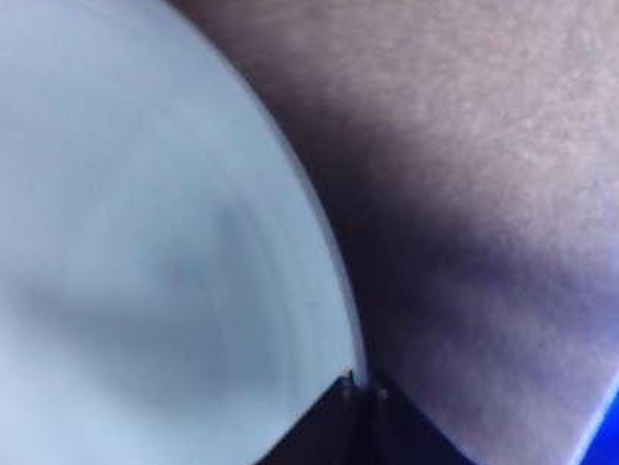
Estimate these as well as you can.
Looking at this photo, is point x=408, y=193 or point x=14, y=52 farther from where the picture was taken? Answer in a sentence.
Answer: Point x=14, y=52 is more distant.
What's the distance to point x=292, y=110 from the camera position? Round it. Answer in a sentence.
Answer: It's roughly 15 cm from the lens.
In three-dimensional space, how far apart are point x=408, y=193 and point x=123, y=64? Round it. Answer in a sentence.
Answer: I'd say 7 cm.
What depth would a depth sensor at the camera report for point x=176, y=335? Round it. Tell me briefly.
Answer: Somewhere near 16 cm.
Tell me the distance between the camera and point x=123, y=64. Round it. Answer in a sentence.
Answer: It's about 15 cm away.
